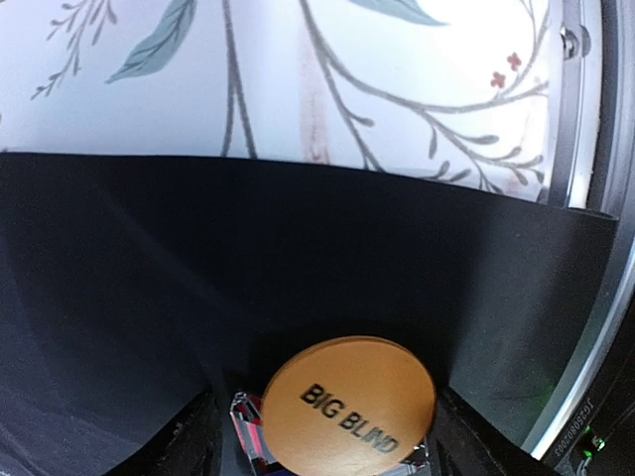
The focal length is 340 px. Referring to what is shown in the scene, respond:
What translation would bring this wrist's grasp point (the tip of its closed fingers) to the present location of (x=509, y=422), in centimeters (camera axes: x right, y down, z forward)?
(6.6, 1.4, 0.1)

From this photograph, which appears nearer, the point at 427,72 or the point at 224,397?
the point at 427,72

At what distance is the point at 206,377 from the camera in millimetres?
87

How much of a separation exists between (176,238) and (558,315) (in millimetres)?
105

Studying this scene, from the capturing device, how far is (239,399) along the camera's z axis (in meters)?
0.087

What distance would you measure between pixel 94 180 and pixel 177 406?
71 millimetres

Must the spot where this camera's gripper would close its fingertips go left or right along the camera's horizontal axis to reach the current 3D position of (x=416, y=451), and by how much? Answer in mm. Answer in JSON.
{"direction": "right", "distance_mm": 28}

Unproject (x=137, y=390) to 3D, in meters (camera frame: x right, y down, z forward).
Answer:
(-0.058, 0.049, 0.089)

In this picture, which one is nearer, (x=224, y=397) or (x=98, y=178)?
(x=98, y=178)

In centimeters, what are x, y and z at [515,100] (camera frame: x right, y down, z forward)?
(4.5, -3.1, 6.4)

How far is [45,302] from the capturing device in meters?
0.080

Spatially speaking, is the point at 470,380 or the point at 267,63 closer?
the point at 267,63

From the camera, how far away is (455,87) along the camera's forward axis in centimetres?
6.4

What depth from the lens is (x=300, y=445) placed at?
7.9cm

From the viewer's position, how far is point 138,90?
6.3cm

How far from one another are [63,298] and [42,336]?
2.5 cm

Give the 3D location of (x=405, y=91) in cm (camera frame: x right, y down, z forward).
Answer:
(1.8, -3.0, 6.4)

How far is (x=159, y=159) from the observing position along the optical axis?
6.7cm

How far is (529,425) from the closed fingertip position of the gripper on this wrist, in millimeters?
79

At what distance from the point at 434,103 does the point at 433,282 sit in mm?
41

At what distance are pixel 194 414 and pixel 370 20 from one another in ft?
0.338

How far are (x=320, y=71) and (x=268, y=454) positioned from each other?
4.10 inches

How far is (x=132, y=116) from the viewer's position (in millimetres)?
65

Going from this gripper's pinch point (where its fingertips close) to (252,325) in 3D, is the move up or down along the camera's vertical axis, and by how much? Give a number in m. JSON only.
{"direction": "up", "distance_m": 0.030}

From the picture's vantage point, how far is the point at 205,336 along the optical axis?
0.268 feet
